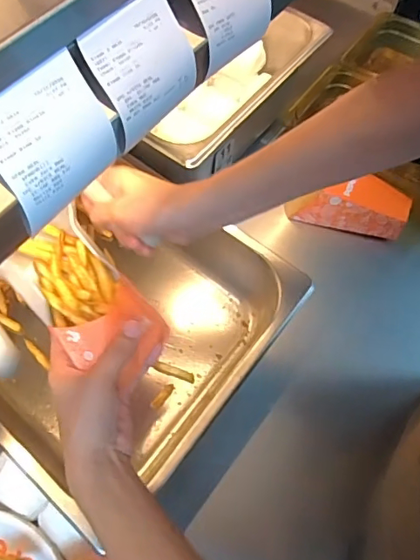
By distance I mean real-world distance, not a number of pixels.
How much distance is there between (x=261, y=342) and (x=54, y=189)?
29.2 centimetres

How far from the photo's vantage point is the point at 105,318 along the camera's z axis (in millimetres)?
443

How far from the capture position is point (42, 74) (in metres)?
0.280

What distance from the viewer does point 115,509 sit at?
38.1 centimetres

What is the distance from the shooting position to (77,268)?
45.4 centimetres

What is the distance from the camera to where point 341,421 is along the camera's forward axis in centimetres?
70.6

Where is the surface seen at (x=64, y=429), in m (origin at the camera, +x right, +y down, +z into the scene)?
(-0.120, 0.116, 0.413)

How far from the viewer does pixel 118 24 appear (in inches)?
12.02

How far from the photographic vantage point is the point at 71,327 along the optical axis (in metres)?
0.436

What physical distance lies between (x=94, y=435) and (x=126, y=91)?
26.2 cm

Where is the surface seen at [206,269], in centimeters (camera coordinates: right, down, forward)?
(-1.1, -1.9, 63.6)

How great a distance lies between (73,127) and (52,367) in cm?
22.9

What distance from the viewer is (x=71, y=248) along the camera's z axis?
46.8 centimetres

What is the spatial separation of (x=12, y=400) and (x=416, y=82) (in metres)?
0.505

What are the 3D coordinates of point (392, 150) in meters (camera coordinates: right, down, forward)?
(0.145, -0.110, 0.417)

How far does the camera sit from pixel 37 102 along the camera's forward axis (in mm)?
281
